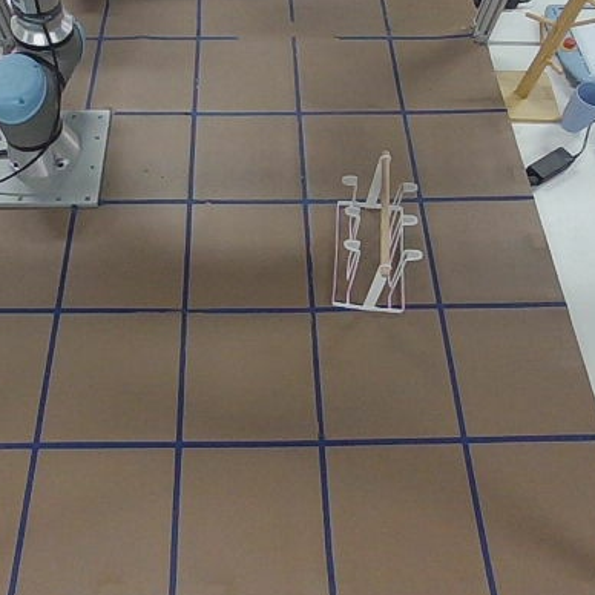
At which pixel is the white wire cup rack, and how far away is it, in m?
(367, 261), 1.105 m
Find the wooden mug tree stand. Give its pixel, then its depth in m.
(534, 91), 1.395 m
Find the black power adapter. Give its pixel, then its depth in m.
(560, 158), 1.301 m
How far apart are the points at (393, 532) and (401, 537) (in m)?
0.013
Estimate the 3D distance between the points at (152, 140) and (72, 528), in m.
0.769
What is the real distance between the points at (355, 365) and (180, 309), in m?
0.335
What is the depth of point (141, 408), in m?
0.976
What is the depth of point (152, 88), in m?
1.342
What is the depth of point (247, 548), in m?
0.870
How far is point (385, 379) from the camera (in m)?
0.998
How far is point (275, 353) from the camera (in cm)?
102.4
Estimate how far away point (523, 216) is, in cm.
115.4
